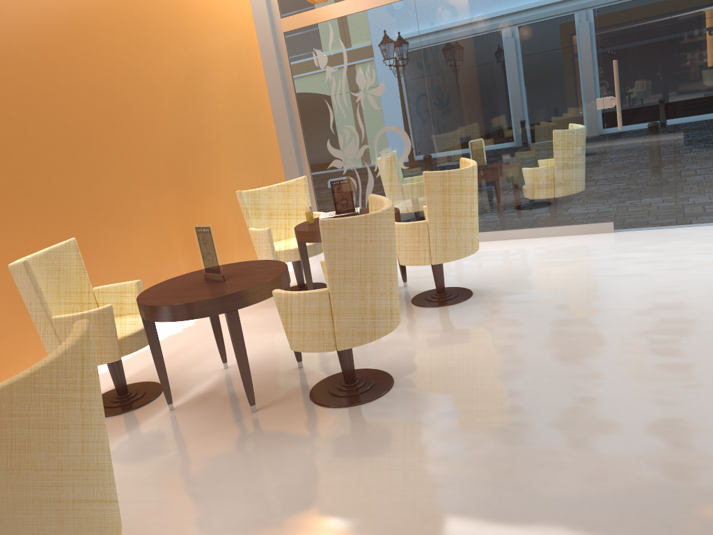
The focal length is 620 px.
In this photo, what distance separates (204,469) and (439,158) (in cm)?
438

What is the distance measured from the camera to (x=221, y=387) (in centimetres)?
378

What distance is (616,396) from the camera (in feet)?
9.32

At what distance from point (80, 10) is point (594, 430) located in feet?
15.4

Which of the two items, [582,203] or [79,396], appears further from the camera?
[582,203]

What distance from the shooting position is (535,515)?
7.04ft

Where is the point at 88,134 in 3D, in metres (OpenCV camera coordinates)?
(-2.09, -1.04, 4.81)

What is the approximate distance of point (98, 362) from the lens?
3474 mm

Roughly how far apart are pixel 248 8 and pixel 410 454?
221 inches

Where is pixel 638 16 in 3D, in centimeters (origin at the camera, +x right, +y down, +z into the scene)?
(241, -214, 527)

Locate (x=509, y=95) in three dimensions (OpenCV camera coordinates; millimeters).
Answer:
(1464, -1651, 5914)

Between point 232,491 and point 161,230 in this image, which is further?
point 161,230

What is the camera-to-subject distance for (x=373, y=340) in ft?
10.1

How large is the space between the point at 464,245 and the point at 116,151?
292 cm

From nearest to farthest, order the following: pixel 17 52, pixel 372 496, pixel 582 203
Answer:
1. pixel 372 496
2. pixel 17 52
3. pixel 582 203

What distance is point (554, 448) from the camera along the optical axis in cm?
252

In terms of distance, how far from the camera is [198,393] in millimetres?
3750

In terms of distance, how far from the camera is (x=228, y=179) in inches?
247

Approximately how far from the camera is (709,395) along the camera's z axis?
271 cm

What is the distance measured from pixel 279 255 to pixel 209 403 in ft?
6.65

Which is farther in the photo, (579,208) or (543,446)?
(579,208)

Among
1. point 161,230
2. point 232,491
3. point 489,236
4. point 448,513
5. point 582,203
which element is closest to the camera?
point 448,513

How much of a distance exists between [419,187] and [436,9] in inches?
69.2
